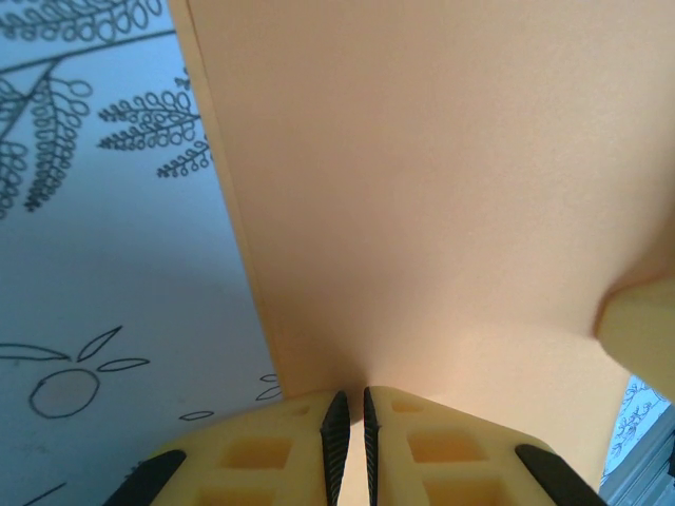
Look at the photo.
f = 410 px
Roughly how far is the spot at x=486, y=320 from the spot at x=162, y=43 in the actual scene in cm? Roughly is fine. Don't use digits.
nine centimetres
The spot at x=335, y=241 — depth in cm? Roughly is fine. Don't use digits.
eight centimetres
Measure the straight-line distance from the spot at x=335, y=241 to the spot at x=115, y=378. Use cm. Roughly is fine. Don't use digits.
four centimetres
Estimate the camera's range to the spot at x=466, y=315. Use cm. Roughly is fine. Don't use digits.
ten centimetres
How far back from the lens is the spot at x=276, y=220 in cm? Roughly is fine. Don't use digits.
seven centimetres
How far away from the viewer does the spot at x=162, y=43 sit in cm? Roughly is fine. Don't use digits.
five centimetres
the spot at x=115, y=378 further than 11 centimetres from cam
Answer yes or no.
no
